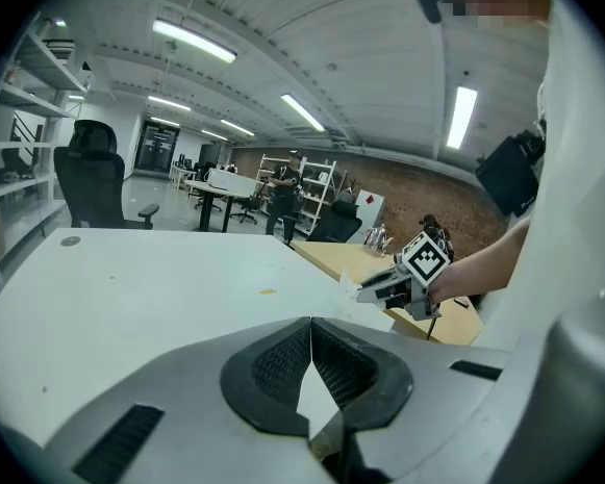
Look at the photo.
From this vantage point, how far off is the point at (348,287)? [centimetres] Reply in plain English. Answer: The camera sees the point at (348,287) at a depth of 32 cm.
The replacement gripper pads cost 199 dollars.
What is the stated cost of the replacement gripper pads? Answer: The stated cost is 199 dollars.
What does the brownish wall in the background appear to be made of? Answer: The wall appears to be made of brick.
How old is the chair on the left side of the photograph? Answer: The photograph cannot show that.
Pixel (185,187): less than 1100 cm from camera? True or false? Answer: true
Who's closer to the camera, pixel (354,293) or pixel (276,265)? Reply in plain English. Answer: Comparing how far pixel (354,293) and pixel (276,265) are from the camera, the nearer is pixel (354,293).
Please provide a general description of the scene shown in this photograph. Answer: The photograph shows a spacious indoor workspace with desks, office chairs, shelving and bright ceiling lights. A dark gripper is visible in the foreground above a white surface, while an arm and a device bearing a square black-and-white marker appear on the right. A person is standing in the background.
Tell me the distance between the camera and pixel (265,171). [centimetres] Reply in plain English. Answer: Pixel (265,171) appears at a camera distance of 471 cm.
